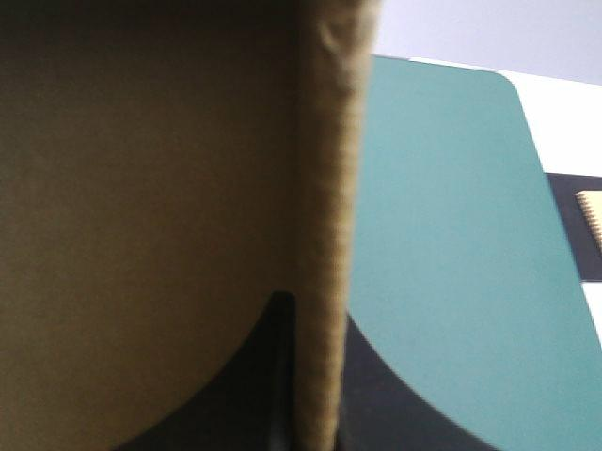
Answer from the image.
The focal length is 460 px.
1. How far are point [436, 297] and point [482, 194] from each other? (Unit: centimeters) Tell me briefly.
Roughly 14.4 cm in a straight line.
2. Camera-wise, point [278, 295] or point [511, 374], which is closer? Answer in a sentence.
Point [278, 295] is nearer.
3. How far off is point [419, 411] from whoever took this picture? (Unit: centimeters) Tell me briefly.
Estimated at 7.0 cm.
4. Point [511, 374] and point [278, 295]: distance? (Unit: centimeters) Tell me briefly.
Around 41.8 cm.
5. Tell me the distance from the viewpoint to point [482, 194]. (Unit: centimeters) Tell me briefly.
Depth: 53.6 cm.
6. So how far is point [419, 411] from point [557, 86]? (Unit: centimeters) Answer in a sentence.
My estimate is 97.5 cm.
